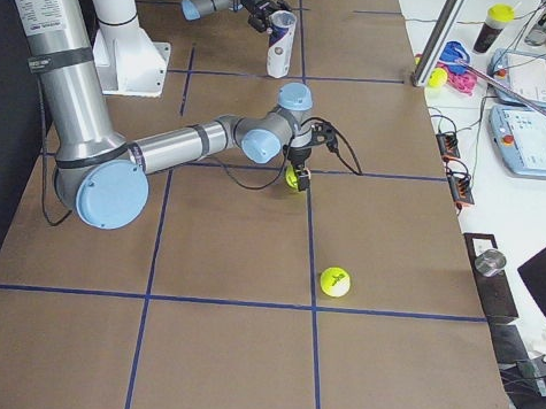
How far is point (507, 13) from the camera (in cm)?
155.2
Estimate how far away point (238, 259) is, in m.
1.078
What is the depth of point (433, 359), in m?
0.939
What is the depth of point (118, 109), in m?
1.375
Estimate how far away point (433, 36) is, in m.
1.297
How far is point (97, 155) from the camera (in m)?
0.648
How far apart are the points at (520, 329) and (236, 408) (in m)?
0.736
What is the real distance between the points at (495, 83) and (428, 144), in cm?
52.1
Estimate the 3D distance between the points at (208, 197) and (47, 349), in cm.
53.5
